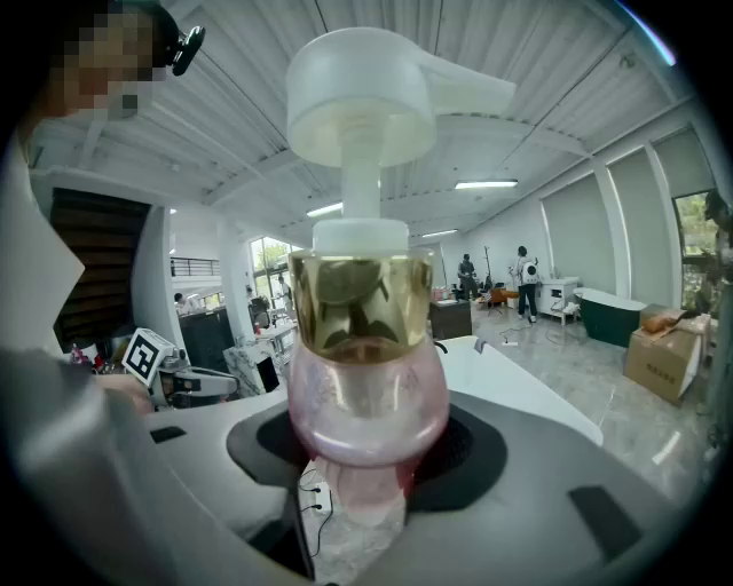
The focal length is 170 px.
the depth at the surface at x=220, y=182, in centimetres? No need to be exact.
around 155 centimetres
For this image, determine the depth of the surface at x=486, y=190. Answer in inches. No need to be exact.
around 119 inches
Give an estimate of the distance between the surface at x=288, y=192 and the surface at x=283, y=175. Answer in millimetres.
around 436 millimetres
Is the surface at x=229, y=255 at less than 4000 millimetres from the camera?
yes
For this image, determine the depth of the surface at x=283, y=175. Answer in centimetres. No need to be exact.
around 189 centimetres
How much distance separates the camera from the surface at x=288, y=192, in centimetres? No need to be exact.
around 231 centimetres
